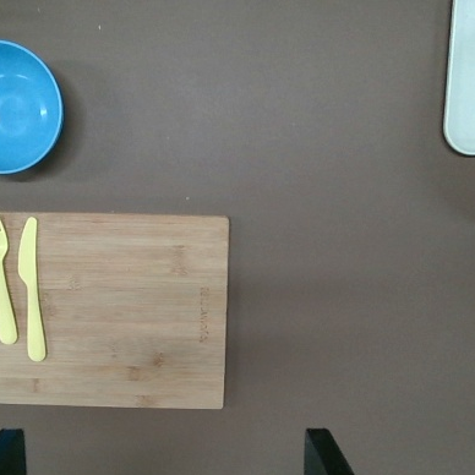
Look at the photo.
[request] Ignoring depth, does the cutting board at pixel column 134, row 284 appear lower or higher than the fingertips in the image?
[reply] higher
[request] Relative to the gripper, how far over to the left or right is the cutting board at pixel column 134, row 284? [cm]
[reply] left: 6.3
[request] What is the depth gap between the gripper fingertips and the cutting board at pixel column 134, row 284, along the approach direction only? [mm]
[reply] 397
